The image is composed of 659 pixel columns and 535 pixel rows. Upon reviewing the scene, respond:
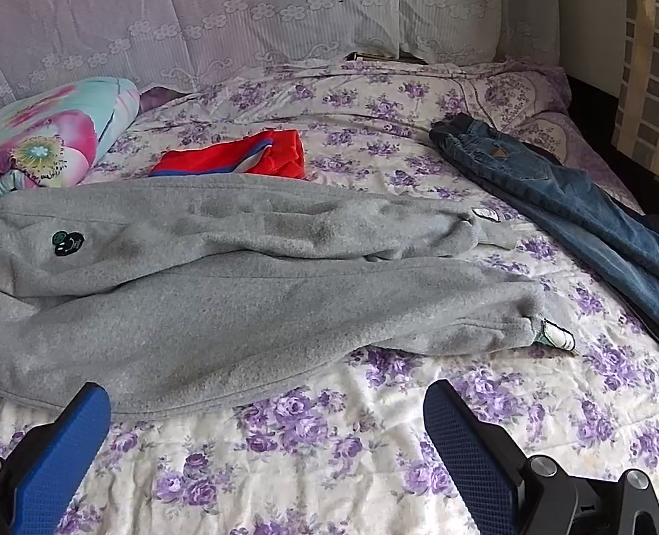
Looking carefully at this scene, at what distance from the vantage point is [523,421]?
0.864 ft

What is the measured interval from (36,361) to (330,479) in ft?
0.817

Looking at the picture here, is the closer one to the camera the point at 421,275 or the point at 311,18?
the point at 421,275

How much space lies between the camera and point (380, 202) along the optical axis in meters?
0.429

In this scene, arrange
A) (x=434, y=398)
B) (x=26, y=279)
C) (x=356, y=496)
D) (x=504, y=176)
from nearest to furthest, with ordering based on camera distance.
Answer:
(x=434, y=398) → (x=356, y=496) → (x=26, y=279) → (x=504, y=176)

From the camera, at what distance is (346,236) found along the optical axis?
1.267 ft

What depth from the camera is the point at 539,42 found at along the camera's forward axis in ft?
2.407

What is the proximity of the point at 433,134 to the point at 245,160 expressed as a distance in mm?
344

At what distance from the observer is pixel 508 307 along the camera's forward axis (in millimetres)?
310

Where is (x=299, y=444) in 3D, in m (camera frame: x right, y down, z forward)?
(-0.018, 0.121, 0.247)

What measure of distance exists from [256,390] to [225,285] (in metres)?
0.127

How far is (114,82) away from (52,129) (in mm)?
261

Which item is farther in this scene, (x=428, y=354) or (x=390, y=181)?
(x=390, y=181)

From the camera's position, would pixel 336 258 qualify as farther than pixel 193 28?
No

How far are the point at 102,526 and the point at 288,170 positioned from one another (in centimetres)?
44.5

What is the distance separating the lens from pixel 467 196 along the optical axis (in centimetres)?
53.9

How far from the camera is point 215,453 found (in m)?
0.236

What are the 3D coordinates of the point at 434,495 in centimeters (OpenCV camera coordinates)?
(7.4, 14.6, 21.7)

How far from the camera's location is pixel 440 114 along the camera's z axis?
724 mm

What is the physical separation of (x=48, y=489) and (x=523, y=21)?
3.494 feet

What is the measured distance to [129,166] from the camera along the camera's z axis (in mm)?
611

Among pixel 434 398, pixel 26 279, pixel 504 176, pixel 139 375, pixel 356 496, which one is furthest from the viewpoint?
pixel 504 176

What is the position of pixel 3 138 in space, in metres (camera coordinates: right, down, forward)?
(-0.549, -0.234, 0.467)
